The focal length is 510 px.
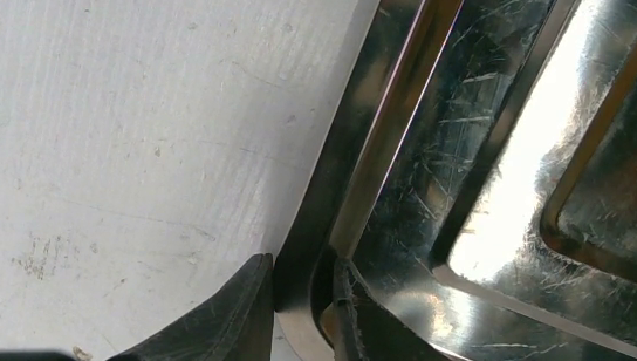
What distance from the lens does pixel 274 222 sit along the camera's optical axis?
14.9 cm

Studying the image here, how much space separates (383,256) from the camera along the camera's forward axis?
0.146m

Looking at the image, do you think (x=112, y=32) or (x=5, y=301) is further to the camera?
(x=5, y=301)

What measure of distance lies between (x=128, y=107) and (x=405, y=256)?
8.9 cm

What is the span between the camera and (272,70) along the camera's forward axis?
5.40 inches

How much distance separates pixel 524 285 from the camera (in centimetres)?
14.2

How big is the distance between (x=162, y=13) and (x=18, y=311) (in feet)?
0.364

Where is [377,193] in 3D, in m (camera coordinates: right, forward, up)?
(0.017, 0.142, -0.004)

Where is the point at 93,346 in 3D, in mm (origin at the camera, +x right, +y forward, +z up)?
(-77, 169, -56)

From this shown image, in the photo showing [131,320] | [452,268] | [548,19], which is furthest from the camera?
[131,320]

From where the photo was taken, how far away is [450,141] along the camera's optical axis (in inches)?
5.31

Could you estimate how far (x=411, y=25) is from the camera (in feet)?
0.421

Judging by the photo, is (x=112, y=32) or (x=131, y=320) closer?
(x=112, y=32)

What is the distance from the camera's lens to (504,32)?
12.6cm

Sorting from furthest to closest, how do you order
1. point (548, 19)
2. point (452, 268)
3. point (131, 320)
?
point (131, 320) → point (452, 268) → point (548, 19)

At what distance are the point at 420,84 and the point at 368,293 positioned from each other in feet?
0.184

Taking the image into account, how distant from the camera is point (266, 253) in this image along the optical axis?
0.152 metres

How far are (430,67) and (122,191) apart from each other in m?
0.095

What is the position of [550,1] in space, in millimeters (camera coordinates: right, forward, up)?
(56, 123, 43)

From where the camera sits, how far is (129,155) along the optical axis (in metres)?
0.148

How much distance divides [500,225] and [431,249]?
20 mm

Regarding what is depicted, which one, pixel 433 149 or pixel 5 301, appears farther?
pixel 5 301

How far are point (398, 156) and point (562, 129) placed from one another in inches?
1.66
